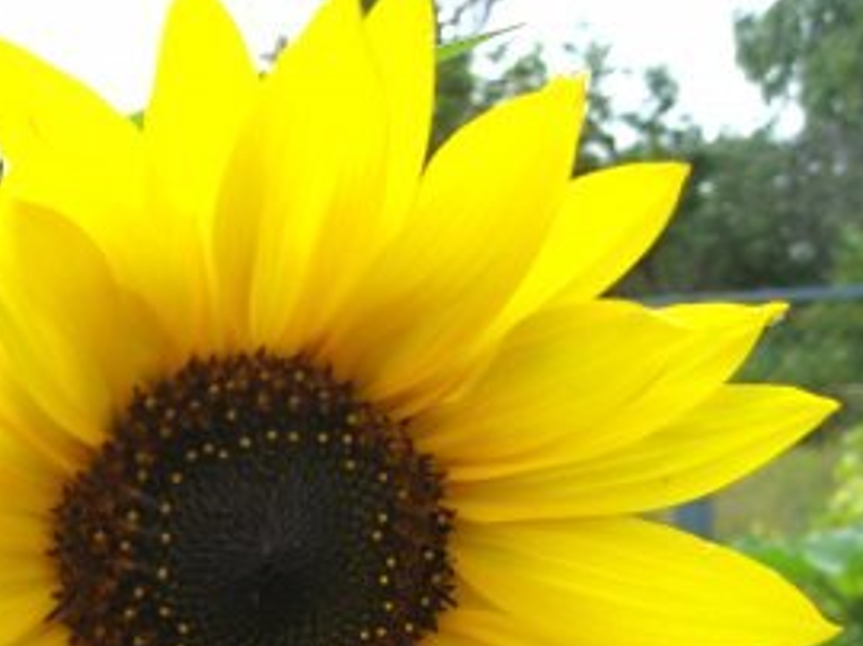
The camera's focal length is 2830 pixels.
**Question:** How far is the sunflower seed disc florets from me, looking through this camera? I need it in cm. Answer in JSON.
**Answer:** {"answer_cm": 57.3}

